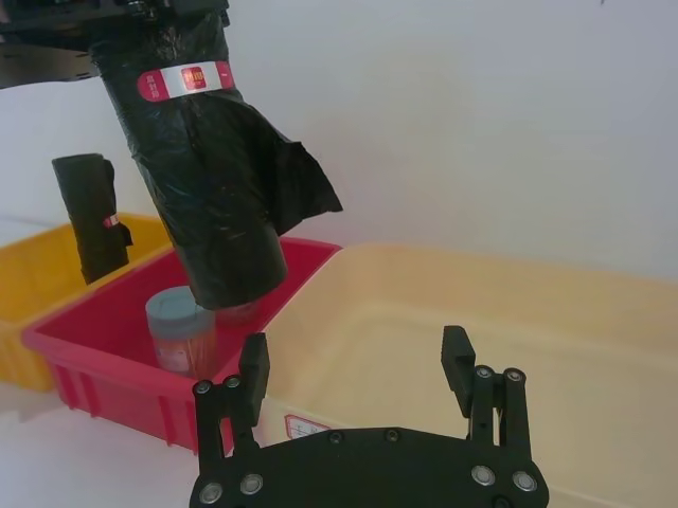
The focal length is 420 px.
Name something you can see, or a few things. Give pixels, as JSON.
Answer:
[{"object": "red-and-white label band", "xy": [185, 77]}]

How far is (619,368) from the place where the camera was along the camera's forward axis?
1.225 feet

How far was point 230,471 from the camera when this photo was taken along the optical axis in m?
0.106

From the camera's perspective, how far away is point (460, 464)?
0.105 meters

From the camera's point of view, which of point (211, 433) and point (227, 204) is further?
point (227, 204)

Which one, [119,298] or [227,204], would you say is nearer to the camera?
[227,204]

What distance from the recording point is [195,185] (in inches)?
6.05

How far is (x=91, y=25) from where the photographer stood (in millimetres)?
124

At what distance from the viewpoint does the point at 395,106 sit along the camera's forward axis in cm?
45.2

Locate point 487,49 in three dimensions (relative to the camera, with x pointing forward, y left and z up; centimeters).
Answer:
(39.5, -14.0, 19.6)

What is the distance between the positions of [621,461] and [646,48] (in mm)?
330

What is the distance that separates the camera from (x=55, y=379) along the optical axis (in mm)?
313

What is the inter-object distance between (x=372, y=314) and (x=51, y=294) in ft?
1.228

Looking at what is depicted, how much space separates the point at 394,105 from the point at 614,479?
382mm

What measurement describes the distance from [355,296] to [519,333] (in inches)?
6.70

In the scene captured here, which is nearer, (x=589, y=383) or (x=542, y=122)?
(x=589, y=383)

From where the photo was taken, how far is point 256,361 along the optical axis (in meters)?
0.160

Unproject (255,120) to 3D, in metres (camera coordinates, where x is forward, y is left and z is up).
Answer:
(0.162, 0.033, 0.052)
